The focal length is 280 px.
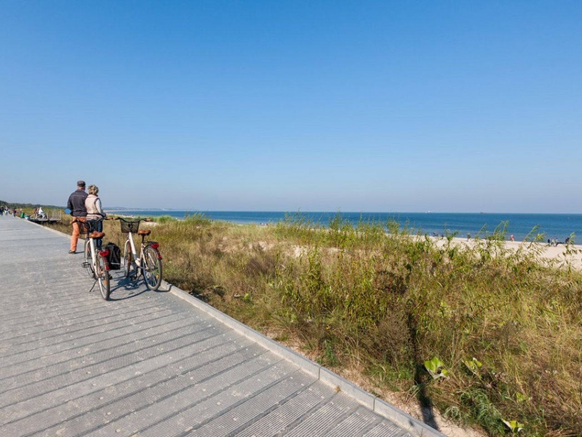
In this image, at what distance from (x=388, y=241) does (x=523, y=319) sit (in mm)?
3322

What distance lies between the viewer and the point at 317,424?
217 cm

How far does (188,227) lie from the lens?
44.1 feet

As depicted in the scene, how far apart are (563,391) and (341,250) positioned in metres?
2.67

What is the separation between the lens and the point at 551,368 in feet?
8.52

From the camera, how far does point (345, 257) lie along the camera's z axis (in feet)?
15.9

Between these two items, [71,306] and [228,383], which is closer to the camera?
[228,383]

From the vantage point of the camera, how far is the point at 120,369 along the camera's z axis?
2785 millimetres

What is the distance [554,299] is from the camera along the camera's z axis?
13.2 feet

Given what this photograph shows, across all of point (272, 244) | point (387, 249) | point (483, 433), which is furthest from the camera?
point (272, 244)

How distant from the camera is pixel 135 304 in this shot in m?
4.55

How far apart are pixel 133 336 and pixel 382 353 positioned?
2.95m

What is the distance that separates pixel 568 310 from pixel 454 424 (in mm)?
2988

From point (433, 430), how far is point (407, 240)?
15.6 feet

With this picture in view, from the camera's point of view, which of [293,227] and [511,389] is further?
[293,227]

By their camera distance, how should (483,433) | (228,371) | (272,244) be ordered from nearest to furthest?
(483,433)
(228,371)
(272,244)

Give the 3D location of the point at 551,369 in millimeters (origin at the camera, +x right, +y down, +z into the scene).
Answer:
(2380, 1382, 2586)

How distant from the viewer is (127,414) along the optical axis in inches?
86.2

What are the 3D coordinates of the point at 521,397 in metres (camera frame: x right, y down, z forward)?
(1.85, 1.44, 2.27)

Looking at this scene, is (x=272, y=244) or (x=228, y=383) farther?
(x=272, y=244)

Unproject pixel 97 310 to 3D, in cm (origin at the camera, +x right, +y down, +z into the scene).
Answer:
(-291, 138, 426)

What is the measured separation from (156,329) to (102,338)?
593 mm

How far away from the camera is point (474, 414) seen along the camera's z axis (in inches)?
92.0
